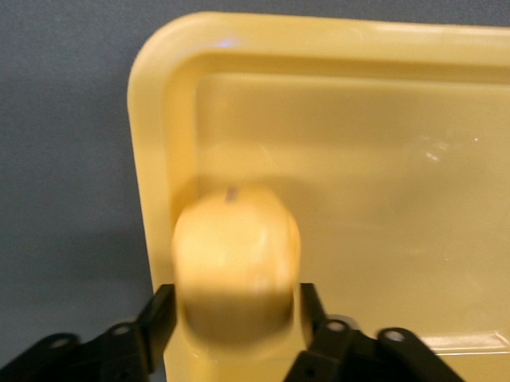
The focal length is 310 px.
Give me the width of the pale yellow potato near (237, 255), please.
5.5 centimeters
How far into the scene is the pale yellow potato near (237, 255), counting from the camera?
12.6 centimeters
